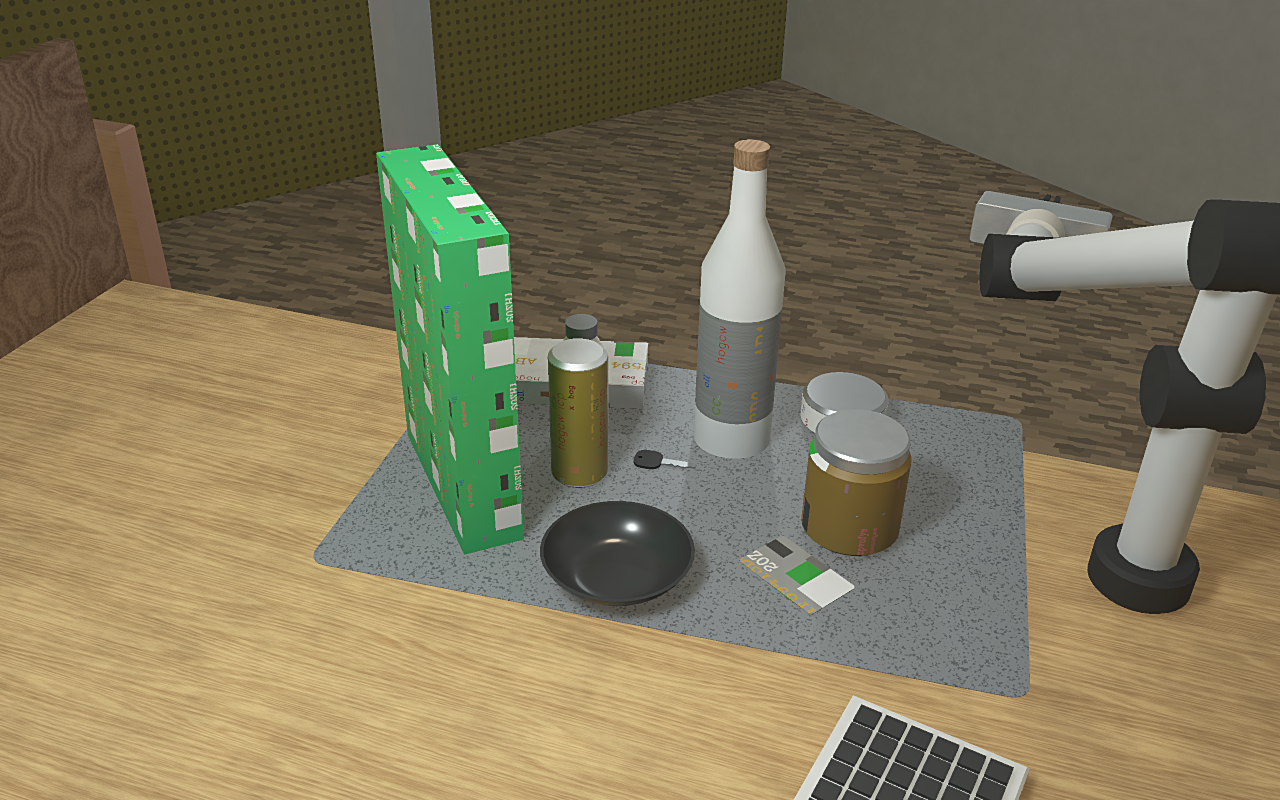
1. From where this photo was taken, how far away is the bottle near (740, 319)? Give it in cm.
105.0 centimeters
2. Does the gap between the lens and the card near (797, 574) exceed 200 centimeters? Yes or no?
no
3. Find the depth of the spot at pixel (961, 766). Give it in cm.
80.8 centimeters
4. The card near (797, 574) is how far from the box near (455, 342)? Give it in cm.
34.8 centimeters
